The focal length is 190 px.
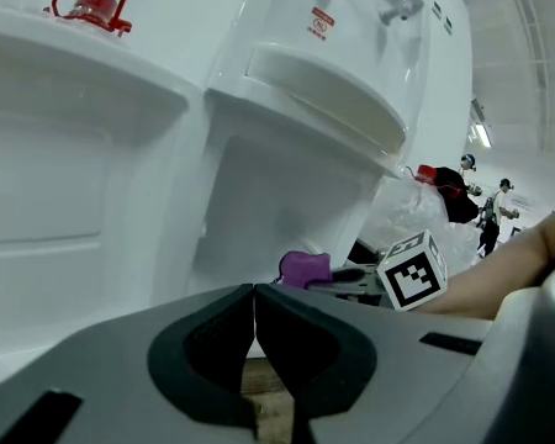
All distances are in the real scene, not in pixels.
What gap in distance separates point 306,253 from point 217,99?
0.27 meters

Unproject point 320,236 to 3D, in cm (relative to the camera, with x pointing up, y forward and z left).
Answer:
(-2.5, 32.4, -7.3)

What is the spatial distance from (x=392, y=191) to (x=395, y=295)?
0.40m

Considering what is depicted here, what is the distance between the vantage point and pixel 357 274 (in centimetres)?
29.9

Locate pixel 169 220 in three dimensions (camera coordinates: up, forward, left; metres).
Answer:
(0.000, 0.172, 0.110)

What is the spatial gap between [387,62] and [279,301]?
1.130 feet

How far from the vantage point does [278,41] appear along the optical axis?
14.4cm

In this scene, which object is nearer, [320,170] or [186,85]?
[186,85]

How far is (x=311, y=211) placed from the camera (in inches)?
11.85

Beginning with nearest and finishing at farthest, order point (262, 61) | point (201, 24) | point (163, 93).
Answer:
point (163, 93)
point (262, 61)
point (201, 24)

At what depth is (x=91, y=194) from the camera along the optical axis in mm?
118

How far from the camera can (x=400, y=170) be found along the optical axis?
264mm

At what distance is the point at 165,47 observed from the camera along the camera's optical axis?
0.18 metres

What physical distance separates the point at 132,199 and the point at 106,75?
117mm

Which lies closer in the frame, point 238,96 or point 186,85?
point 186,85

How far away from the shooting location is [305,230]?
1.035 feet

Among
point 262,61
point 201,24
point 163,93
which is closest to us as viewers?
point 163,93

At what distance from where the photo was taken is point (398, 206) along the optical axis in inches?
19.70

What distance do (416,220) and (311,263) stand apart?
0.38 meters

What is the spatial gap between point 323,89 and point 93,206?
24.6 centimetres

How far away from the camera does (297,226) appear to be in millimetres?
309

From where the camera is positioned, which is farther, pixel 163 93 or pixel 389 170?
pixel 389 170

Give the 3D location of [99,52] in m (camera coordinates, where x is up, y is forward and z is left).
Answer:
(0.102, 0.053, 0.107)
